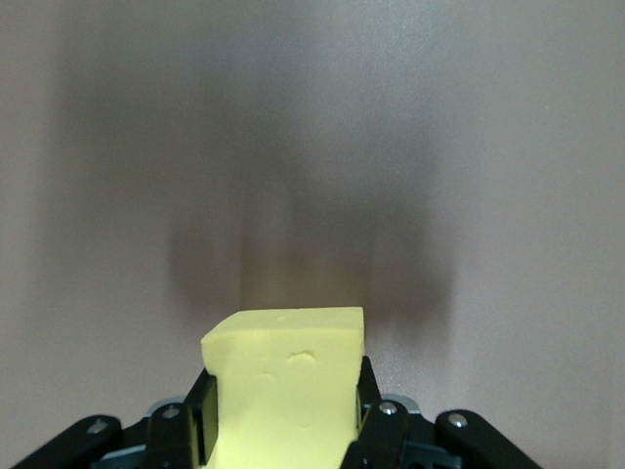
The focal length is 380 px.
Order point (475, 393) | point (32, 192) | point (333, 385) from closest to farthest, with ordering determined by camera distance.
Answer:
point (333, 385) → point (475, 393) → point (32, 192)

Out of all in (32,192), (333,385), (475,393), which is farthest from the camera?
(32,192)

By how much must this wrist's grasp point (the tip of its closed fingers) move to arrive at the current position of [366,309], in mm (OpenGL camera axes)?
(37, 23, -24)

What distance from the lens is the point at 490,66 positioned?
189mm

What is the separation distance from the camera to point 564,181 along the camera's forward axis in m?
0.183

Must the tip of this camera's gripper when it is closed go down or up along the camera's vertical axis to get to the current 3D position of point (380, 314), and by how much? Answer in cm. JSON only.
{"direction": "up", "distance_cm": 2.1}

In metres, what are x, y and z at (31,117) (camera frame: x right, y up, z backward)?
(-0.157, 0.066, -0.208)

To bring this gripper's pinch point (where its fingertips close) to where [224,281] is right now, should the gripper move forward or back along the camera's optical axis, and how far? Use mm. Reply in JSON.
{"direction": "forward", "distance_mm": 30}

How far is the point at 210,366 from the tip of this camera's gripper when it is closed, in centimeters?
4.3

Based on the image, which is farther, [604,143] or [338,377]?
[604,143]

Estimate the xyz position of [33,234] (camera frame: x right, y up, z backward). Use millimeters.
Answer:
(-153, 1, -204)

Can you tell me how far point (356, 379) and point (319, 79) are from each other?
14.6 cm

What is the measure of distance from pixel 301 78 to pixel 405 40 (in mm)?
57

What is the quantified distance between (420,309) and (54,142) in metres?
0.215

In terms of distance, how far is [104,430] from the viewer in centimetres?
10.4

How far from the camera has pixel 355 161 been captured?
0.192 metres

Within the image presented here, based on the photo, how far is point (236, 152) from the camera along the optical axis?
197 millimetres

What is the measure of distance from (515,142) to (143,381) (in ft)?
0.738

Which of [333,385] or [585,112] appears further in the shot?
[585,112]

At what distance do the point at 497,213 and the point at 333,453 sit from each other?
0.434 feet

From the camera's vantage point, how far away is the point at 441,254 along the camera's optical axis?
186mm

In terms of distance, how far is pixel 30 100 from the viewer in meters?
0.208

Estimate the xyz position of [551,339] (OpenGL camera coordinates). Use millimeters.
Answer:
(114, -50, -180)

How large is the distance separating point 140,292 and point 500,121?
20.4 centimetres

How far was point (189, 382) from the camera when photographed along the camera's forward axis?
0.193 metres

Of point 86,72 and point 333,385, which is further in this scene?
point 86,72

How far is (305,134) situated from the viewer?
19.5 centimetres
